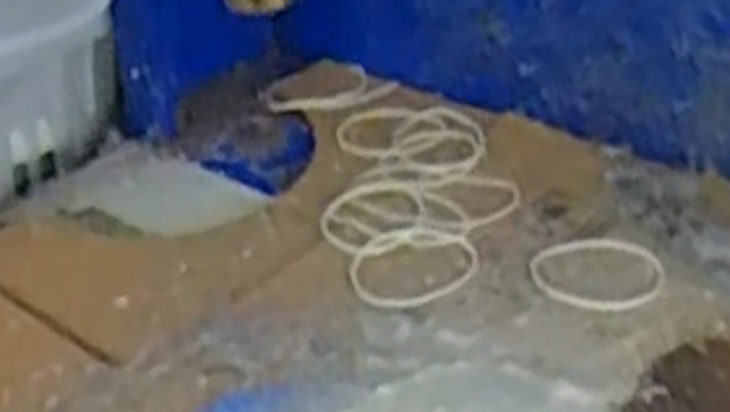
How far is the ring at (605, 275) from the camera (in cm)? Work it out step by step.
Opposite edges: (529, 275), (665, 275)
Real size ≈ 5.6 cm
Apparent size = 665 - 529 = 136 px
Focal length ≈ 1470 px
Distance = focal length · real size / apparent size = 1470 · 5.6 / 136 = 60.5 cm
